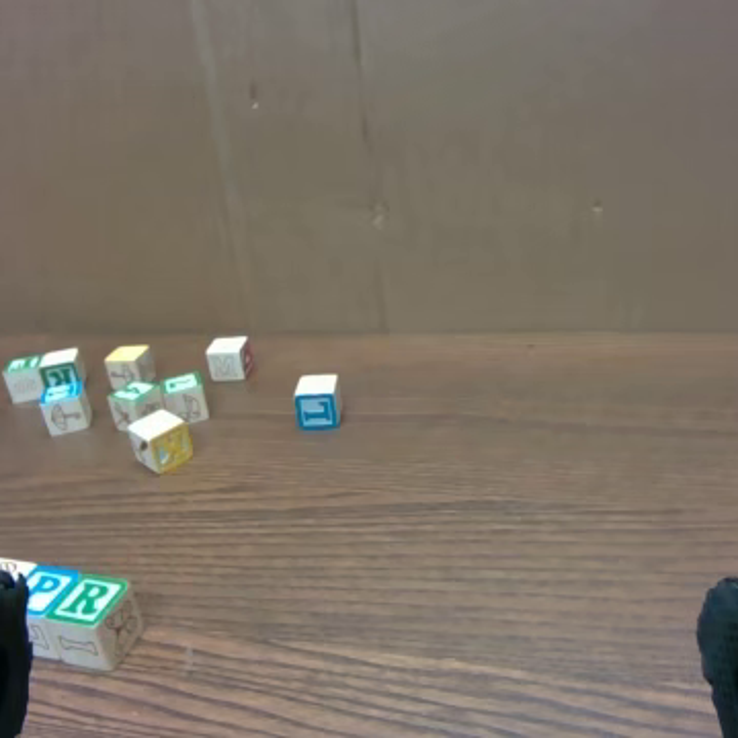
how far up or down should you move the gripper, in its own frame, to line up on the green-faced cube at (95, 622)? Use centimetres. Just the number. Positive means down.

16.3

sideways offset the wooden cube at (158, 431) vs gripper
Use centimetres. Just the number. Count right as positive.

-15.8

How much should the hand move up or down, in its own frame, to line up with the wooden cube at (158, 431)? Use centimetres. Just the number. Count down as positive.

16.1

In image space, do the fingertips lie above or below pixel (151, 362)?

Below

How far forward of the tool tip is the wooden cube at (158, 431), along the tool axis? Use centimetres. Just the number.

32.6

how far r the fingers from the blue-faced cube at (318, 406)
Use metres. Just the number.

0.400

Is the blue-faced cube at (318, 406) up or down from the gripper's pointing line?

down

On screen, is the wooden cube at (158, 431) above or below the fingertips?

Above

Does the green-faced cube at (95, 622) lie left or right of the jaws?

left

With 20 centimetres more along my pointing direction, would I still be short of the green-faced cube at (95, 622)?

No

